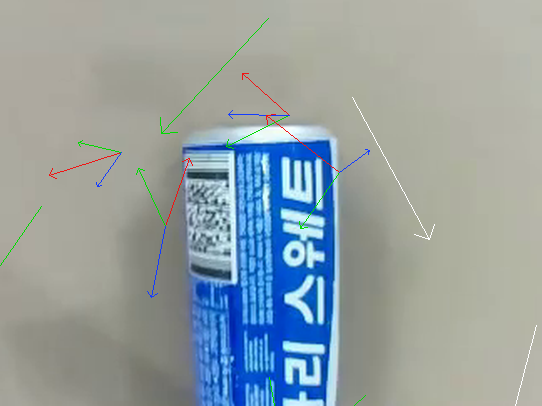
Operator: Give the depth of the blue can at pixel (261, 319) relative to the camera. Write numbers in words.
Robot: eighteen centimetres
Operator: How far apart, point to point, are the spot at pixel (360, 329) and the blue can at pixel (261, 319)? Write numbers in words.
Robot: seven centimetres
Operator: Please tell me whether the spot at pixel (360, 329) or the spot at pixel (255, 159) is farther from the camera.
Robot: the spot at pixel (360, 329)
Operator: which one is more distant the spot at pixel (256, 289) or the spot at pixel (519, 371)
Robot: the spot at pixel (519, 371)
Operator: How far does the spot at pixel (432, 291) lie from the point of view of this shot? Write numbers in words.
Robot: twenty-four centimetres
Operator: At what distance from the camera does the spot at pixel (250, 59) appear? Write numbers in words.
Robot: twenty-three centimetres
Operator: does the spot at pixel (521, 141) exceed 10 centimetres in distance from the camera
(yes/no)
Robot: yes
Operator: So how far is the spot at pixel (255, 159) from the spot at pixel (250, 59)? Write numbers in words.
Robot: six centimetres
